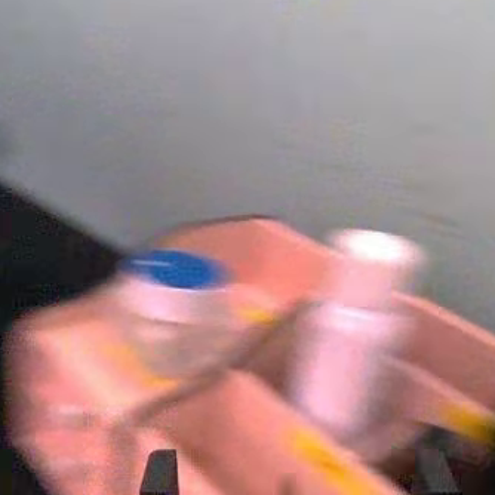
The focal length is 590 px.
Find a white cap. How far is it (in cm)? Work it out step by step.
Pixel: (377, 264)
Edge pixels: (369, 309), (379, 231)
Span in pixels = √((379 − 369)² + (309 − 231)²) = 79 px
Actual span ≈ 3.7 cm
Depth = focal length × actual span ÷ span in pixels = 590 × 3.7 ÷ 79 = 27.6 cm
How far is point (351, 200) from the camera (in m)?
0.47
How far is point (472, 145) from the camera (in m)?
0.40
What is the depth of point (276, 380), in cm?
33.9
